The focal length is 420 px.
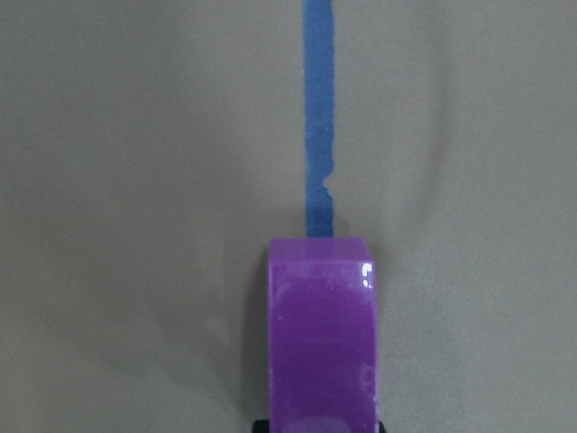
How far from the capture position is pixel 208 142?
0.465 ft

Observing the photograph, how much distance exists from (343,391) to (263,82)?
0.099 metres

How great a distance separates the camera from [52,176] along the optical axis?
143 mm

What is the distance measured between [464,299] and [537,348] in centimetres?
3.7

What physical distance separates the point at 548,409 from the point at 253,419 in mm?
117

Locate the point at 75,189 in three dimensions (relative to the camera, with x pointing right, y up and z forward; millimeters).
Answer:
(-74, 10, 144)

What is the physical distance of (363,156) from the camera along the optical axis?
14.3 centimetres

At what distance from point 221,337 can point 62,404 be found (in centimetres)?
6.9

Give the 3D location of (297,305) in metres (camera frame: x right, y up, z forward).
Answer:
(0.002, -0.025, 0.119)

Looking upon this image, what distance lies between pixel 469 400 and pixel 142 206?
145 millimetres

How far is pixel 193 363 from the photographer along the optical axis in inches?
6.28

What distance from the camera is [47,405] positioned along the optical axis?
0.163m

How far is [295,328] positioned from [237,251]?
0.041 m

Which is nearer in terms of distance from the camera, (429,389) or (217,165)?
(217,165)

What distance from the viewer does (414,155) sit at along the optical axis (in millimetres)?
144

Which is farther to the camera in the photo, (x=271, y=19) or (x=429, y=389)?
(x=429, y=389)

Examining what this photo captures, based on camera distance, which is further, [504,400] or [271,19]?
[504,400]

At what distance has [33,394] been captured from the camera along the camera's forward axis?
16.2 cm

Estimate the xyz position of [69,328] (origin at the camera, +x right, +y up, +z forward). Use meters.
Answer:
(-0.081, -0.041, 0.156)

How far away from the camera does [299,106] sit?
0.458 ft

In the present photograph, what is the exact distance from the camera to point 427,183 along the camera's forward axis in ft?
0.478
